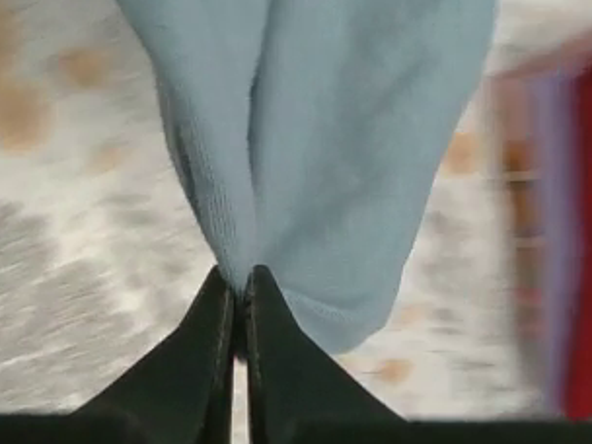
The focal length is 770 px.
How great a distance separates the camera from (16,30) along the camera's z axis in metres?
0.320

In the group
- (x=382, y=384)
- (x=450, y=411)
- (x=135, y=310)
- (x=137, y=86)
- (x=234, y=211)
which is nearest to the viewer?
(x=234, y=211)

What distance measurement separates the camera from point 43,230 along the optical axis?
35.5 cm

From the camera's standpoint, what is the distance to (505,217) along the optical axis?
1.579ft

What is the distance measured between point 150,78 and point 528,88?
0.742ft

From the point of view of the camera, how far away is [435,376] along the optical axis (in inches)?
19.67

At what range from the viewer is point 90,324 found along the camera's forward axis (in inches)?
15.01

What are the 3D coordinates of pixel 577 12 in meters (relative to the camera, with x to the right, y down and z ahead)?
(0.166, -0.124, 0.455)

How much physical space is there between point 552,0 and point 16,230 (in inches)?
12.69

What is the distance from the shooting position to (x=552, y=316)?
50.6 centimetres

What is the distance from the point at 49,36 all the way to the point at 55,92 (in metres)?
0.025

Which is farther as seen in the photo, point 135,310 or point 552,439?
point 135,310

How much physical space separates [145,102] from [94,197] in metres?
0.052

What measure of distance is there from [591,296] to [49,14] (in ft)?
1.160

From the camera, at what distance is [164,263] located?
38.9cm

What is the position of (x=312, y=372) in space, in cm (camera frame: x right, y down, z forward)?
(0.2, 1.7, 9.0)

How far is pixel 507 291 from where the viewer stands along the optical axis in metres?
0.503

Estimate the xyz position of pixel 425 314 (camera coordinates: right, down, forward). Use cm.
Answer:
(7.8, 5.6, 47.8)

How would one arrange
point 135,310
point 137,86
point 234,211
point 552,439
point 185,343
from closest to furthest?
point 552,439 < point 185,343 < point 234,211 < point 137,86 < point 135,310

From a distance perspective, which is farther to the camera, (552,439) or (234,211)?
(234,211)

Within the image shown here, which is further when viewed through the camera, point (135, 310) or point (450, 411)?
point (450, 411)

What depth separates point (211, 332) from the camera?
4.05 inches
